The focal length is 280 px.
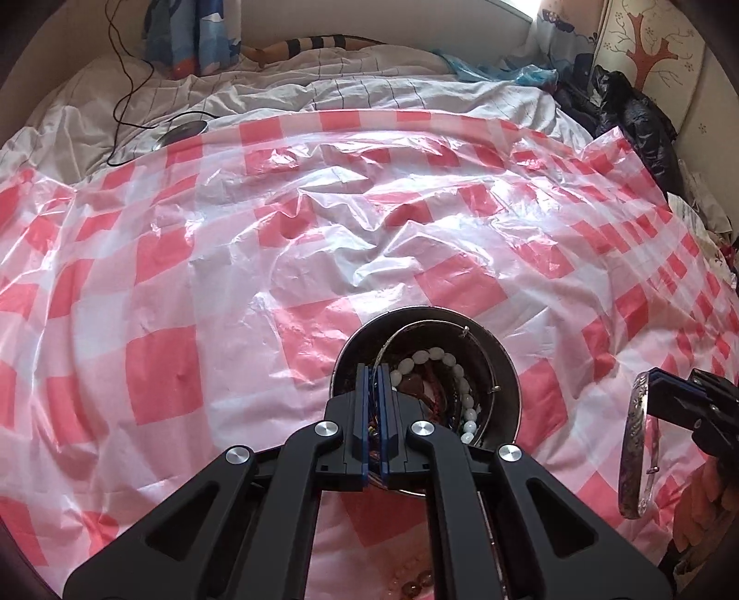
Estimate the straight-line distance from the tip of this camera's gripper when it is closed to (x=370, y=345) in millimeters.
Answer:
19

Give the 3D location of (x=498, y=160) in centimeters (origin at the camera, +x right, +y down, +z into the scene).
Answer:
(21.8, -23.3, 39.7)

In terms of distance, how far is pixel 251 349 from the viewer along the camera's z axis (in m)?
0.163

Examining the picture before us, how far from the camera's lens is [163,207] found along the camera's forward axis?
8.43 inches

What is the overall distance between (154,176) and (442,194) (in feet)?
1.199

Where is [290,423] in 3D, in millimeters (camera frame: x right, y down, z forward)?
(-44, 70, 147)

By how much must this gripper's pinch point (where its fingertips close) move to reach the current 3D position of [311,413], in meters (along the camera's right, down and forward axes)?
(-0.032, 0.031, 0.023)

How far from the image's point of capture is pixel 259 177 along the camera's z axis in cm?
25.8

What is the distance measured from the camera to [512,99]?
1.825ft

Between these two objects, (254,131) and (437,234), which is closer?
(437,234)

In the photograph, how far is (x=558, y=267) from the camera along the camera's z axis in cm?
23.3

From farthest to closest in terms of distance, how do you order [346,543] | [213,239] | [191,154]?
[191,154], [213,239], [346,543]

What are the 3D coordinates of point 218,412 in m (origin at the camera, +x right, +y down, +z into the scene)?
(-0.086, 0.064, 0.139)

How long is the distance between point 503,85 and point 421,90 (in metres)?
0.336

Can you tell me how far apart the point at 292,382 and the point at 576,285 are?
263 mm

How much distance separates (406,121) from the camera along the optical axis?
0.365m

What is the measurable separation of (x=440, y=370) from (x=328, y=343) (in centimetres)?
7.3

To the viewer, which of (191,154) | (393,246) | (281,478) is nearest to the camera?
(281,478)

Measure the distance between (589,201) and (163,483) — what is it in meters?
0.634

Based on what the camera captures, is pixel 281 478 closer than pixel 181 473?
Yes

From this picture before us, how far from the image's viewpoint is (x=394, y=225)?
0.838 feet

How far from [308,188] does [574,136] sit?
0.805 m

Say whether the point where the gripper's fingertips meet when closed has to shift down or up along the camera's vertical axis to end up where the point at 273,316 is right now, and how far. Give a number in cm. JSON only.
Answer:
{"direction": "up", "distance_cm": 2.5}

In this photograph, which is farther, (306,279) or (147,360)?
(306,279)

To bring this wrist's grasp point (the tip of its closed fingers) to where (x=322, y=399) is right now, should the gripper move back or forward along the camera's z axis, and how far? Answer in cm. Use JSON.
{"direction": "forward", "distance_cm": 3.0}

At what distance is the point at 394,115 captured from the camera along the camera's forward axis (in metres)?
0.361

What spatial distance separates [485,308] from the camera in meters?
0.205
